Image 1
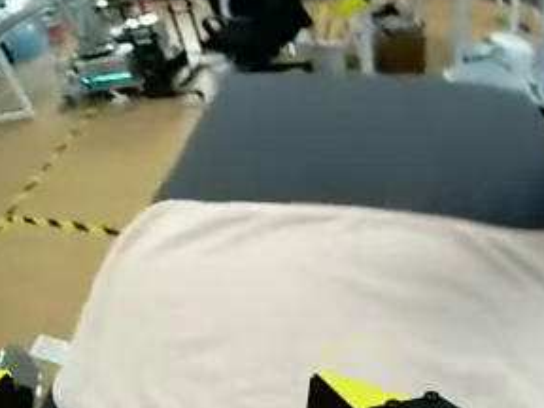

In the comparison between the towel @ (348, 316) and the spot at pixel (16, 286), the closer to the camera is the towel @ (348, 316).
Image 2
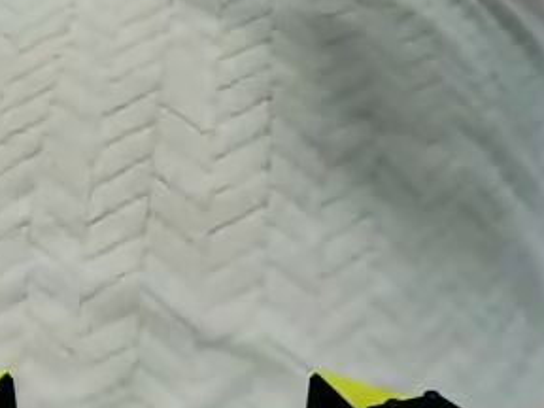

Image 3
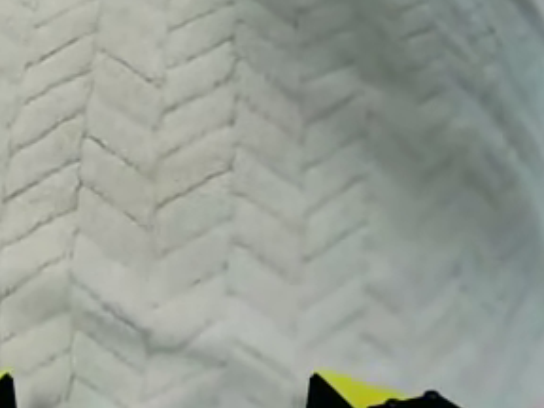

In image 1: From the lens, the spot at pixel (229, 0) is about 2.1 m away.
